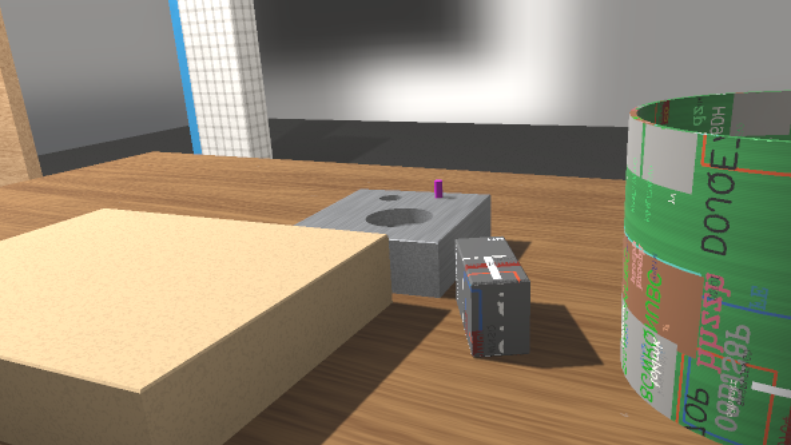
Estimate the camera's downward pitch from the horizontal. 16 deg
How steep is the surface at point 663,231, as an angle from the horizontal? 88 deg
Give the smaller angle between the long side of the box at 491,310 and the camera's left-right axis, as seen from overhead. 89 deg
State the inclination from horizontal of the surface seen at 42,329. 0 deg
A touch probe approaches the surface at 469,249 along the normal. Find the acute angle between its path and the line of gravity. 0 deg
